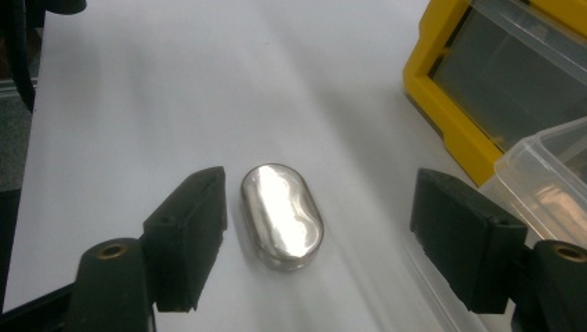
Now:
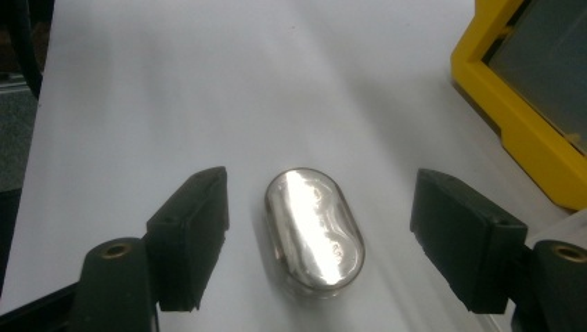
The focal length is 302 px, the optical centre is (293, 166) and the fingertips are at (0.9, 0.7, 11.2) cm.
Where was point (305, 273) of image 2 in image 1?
[273, 247]
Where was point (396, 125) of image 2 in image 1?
[356, 129]
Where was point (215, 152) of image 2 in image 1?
[197, 152]
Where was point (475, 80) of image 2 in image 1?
[422, 92]
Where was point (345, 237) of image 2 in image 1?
[308, 219]
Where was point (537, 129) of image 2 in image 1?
[470, 132]
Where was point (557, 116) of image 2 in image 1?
[485, 122]
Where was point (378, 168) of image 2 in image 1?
[339, 165]
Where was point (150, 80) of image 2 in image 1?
[137, 88]
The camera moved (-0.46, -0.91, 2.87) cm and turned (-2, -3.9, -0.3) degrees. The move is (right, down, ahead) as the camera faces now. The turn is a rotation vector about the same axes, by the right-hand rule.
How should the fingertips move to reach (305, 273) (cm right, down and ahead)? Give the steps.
In image 1: (273, 247)
Lens distortion: small
Corrected for the turn = (273, 247) rotated by (2, 3.9, 0.3) degrees = (293, 236)
Shift in y = 236 − 273 = -37 px
Pixels from centre = 236 − 166 = 70 px
Depth = (focal length × move down − pixels from centre × move ahead) / shift = (302 × (-0.91) − 70 × 2.87) / (-37) = (-274.82 − 200.9) / (-37) = -475.72 / (-37) = 12.9 cm
Right of the camera = (x − centre x) × depth / focal length = (305 − 293) × 12.9 / 302 = 0.5 cm
Down from the camera = (y − centre y) × depth / focal length = (273 − 166) × 12.9 / 302 = 4.6 cm
Offset = (right, down, depth) − fingertips = (0.5, 4.6, 12.9) − (0.9, 0.7, 11.2) = (-0.4, 3.9, 1.7) cm
Between the fingers? no
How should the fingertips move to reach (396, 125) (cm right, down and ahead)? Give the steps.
In image 1: (356, 129)
Lens distortion: small
Corrected for the turn = (356, 129) rotated by (2, 3.9, 0.3) degrees = (378, 118)
Shift in x = 378 − 396 = -18 px
Pixels from centre = 378 − 293 = 85 px
Depth = (focal length × move right − pixels from centre × move ahead) / shift = (302 × (-0.46) − 85 × 2.87) / (-18) = (-138.92 − 243.95) / (-18) = -382.87 / (-18) = 21.3 cm
Right of the camera = (x − centre x) × depth / focal length = (396 − 293) × 21.3 / 302 = 7.3 cm
Down from the camera = (y − centre y) × depth / focal length = (125 − 166) × 21.3 / 302 = -2.9 cm
Offset = (right, down, depth) − fingertips = (7.3, -2.9, 21.3) − (0.9, 0.7, 11.2) = (6.4, -3.6, 10.1) cm
Between the fingers? no
